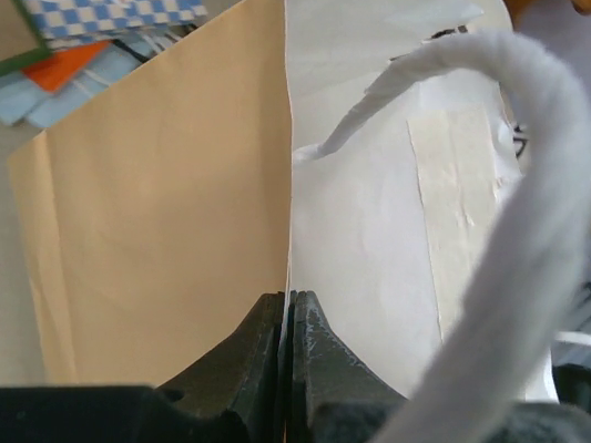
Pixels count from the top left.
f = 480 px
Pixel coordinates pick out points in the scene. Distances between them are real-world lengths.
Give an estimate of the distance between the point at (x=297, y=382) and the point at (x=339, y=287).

7.1 in

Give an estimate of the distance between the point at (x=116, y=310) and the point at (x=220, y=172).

3.4 in

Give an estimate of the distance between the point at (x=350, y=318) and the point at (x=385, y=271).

1.2 in

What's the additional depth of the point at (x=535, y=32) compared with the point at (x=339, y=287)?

18.3 in

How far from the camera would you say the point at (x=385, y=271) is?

10.2 in

